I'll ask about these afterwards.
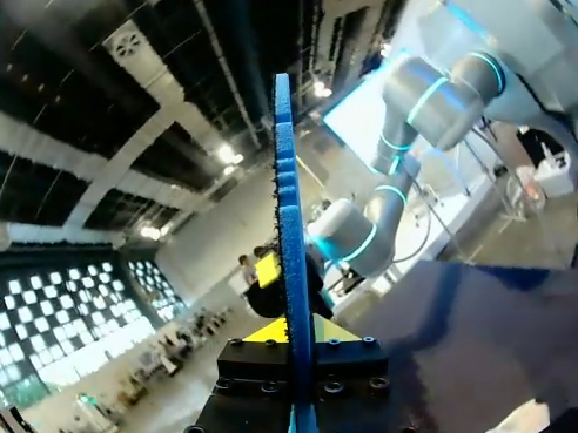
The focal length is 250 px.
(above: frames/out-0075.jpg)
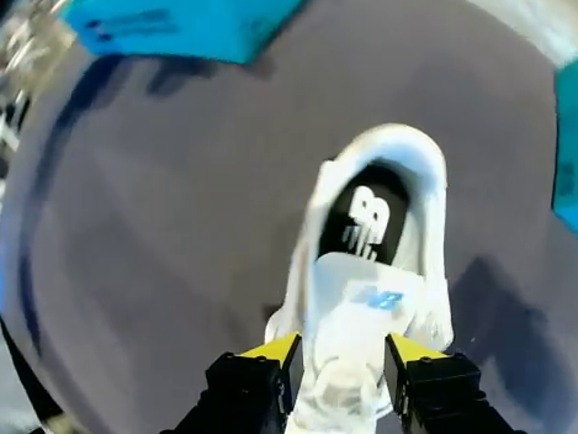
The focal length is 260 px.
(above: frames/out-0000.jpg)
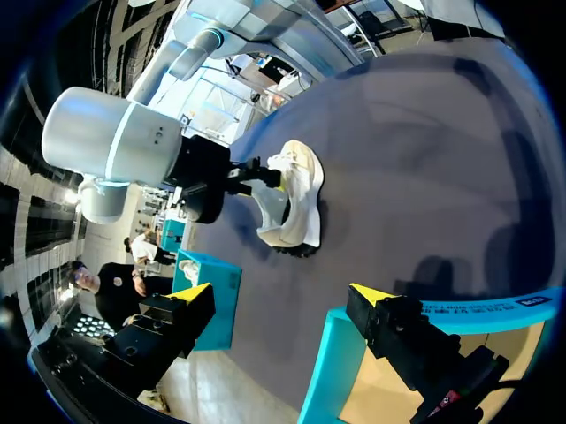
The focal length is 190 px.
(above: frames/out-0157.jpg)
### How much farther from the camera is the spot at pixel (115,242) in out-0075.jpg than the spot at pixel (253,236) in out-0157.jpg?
6.66 m

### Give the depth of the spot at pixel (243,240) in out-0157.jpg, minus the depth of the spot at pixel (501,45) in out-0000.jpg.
0.37 m

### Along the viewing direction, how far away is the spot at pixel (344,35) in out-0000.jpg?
0.26 m

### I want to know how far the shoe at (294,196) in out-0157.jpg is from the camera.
0.36 m

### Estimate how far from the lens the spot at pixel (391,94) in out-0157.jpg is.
0.31 m

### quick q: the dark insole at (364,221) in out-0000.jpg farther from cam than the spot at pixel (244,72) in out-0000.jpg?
No

